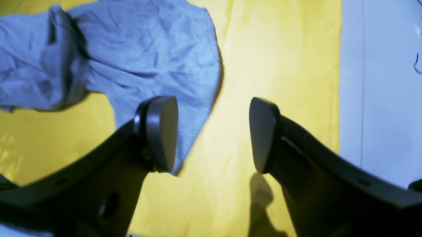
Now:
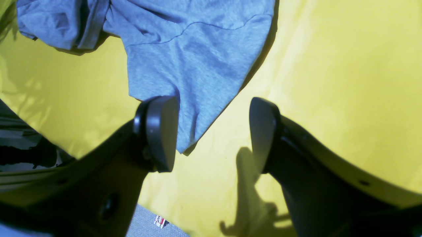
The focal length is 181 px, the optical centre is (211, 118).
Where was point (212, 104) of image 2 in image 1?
[190, 129]
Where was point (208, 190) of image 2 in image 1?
[198, 202]
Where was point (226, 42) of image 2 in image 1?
[191, 82]
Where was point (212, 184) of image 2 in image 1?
[200, 195]
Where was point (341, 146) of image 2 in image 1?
hidden
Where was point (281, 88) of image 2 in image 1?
[236, 107]
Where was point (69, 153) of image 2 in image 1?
hidden
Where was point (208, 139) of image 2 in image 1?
[190, 159]
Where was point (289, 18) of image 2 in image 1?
[231, 60]
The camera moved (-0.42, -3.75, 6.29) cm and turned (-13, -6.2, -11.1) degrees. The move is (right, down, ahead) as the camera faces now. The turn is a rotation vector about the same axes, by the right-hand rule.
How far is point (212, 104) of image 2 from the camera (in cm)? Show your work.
In image 1: (190, 129)
Lens distortion: small
Corrected for the turn = (190, 129) rotated by (13, 6.2, 11.1) degrees = (212, 86)
Parallax in y = 86 − 104 = -18 px
Pixels from centre = 86 − 118 = -32 px
Depth = (focal length × move down − pixels from centre × move ahead) / parallax = (181 × (-3.75) − (-32) × 6.29) / (-18) = (-678.75 − (-201.28)) / (-18) = -477.47 / (-18) = 26.5 cm
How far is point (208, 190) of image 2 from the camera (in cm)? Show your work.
In image 1: (198, 202)
Lens distortion: small
Corrected for the turn = (198, 202) rotated by (13, 6.2, 11.1) degrees = (207, 154)
Parallax in y = 154 − 190 = -36 px
Pixels from centre = 154 − 118 = 36 px
Depth = (focal length × move down − pixels from centre × move ahead) / parallax = (181 × (-3.75) − 36 × 6.29) / (-36) = (-678.75 − 226.44) / (-36) = -905.19 / (-36) = 25.1 cm
